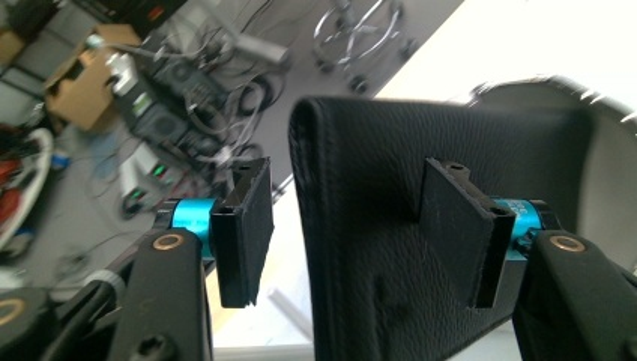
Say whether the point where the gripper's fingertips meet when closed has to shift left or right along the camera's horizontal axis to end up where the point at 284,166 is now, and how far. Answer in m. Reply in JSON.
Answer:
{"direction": "left", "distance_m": 0.138}

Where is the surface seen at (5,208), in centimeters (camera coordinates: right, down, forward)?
(-194.2, 17.1, 200.7)

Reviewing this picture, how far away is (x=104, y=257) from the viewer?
5.201ft

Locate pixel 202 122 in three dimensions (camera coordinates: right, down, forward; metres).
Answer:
(-0.504, -0.251, 1.408)

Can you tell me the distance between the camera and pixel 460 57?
0.325 m

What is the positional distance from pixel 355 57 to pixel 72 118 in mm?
1781

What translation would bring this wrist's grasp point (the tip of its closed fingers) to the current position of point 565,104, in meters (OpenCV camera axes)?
(0.123, -0.048, 0.060)

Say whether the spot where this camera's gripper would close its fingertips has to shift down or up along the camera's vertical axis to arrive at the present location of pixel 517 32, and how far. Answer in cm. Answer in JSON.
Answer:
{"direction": "up", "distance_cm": 14.6}

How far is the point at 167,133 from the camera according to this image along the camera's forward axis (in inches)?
50.38

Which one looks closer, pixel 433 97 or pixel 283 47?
pixel 433 97

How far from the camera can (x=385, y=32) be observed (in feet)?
4.007

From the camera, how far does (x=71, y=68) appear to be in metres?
1.916

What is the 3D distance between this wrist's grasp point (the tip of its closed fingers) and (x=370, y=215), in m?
0.019

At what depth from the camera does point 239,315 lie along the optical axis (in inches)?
13.02

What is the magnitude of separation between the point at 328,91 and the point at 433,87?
97.5 cm

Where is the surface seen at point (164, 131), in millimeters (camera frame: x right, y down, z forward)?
(-601, -191, 1266)

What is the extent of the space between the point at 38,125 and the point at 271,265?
8.925 feet

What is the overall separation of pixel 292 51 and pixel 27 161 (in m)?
1.930

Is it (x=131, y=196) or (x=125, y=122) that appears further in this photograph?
(x=131, y=196)

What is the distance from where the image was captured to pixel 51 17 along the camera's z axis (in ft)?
6.439

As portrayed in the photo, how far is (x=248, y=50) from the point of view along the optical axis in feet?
5.027

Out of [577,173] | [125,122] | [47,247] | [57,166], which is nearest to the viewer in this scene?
[577,173]

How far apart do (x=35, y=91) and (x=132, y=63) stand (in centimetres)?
143.3

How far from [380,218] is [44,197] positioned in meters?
2.749

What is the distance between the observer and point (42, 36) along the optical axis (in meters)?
2.015

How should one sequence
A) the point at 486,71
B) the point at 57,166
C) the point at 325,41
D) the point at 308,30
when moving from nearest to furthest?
the point at 486,71
the point at 325,41
the point at 308,30
the point at 57,166

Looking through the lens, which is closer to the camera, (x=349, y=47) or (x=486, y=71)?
(x=486, y=71)
